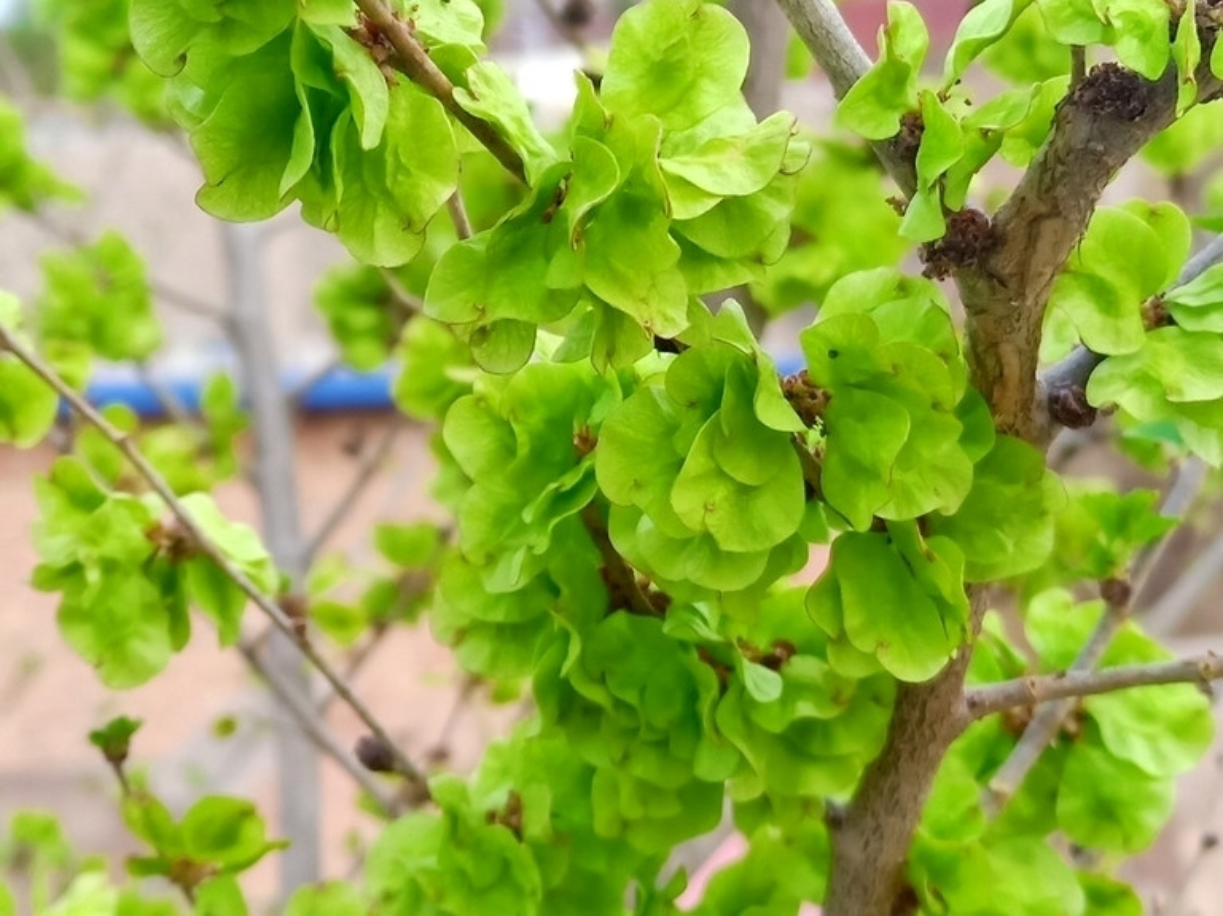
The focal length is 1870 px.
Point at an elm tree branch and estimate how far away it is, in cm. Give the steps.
Position in the image: (1054, 230)
Edge pixels: (981, 392), (1128, 70)
Size in pixels = sqrt((1128 - 981)^2 + (392 - 70)^2) = 354 px
True size ≈ 4.0 cm
Distance from the camera = focal length * true size / size in pixels = 1870 * 4.0 / 354 = 21.1 cm
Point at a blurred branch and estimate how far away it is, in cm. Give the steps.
Position in the image: (277, 544)
Edge pixels: (249, 228), (306, 883)
Size in pixels = sqrt((306 - 249)^2 + (883 - 228)^2) = 657 px
True size ≈ 16.4 cm
Distance from the camera = focal length * true size / size in pixels = 1870 * 16.4 / 657 = 46.7 cm
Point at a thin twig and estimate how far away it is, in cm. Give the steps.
Position in the image: (1091, 647)
Edge pixels: (992, 813), (1203, 465)
Size in pixels = sqrt((1203 - 992)^2 + (813 - 465)^2) = 407 px
True size ≈ 5.7 cm
Distance from the camera = focal length * true size / size in pixels = 1870 * 5.7 / 407 = 26.2 cm
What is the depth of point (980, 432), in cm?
21.7
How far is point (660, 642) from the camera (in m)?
0.235
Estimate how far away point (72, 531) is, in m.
0.262
